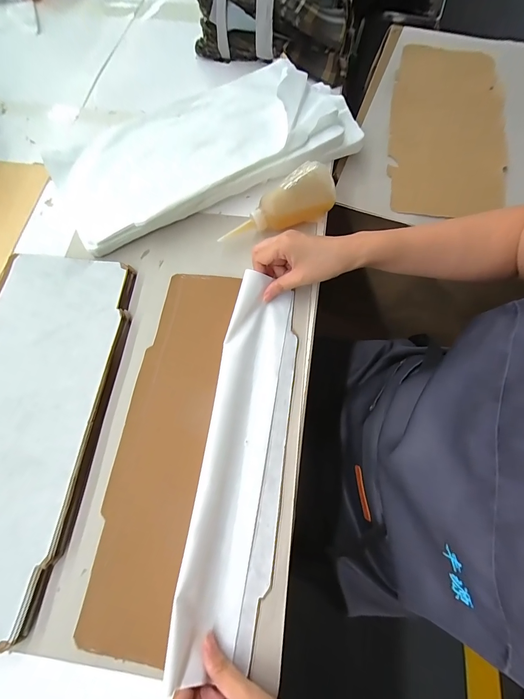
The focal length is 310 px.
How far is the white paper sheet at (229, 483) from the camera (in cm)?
34.4
